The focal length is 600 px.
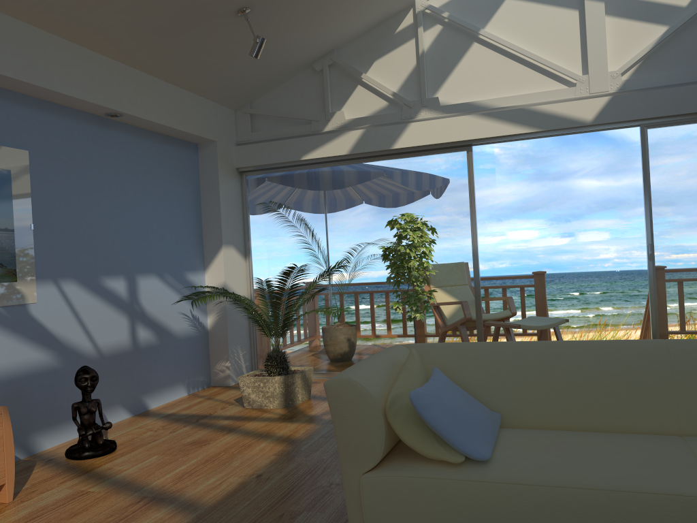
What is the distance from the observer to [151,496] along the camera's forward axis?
9.38 ft

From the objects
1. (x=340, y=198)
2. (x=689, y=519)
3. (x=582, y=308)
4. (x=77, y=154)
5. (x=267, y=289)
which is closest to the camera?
(x=689, y=519)

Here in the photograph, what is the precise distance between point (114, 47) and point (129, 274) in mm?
1614

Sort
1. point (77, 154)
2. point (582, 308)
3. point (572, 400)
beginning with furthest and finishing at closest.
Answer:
1. point (582, 308)
2. point (77, 154)
3. point (572, 400)

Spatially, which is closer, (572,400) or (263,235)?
(572,400)

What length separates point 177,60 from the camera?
179 inches

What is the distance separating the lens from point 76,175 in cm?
409

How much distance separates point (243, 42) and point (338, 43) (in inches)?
39.3

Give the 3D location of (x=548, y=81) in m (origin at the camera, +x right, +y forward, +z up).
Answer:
(1.61, 4.84, 1.44)

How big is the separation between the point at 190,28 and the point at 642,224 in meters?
8.92

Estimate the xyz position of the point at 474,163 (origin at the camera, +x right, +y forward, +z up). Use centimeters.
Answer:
(237, 1134, 184)

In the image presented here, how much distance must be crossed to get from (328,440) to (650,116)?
3.33m

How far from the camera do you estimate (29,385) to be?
3646 mm

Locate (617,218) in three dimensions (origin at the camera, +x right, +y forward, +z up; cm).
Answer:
(477, 1069, 77)

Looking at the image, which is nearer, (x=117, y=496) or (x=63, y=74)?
(x=117, y=496)

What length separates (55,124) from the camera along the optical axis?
12.9 feet

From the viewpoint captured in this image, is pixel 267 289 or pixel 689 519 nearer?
pixel 689 519

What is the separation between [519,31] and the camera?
4.91 m

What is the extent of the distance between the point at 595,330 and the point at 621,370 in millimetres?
9106

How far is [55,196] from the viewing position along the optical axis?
391 cm

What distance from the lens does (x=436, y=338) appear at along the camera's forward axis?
521 cm

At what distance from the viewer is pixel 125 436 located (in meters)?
3.93

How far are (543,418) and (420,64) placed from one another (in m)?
3.53
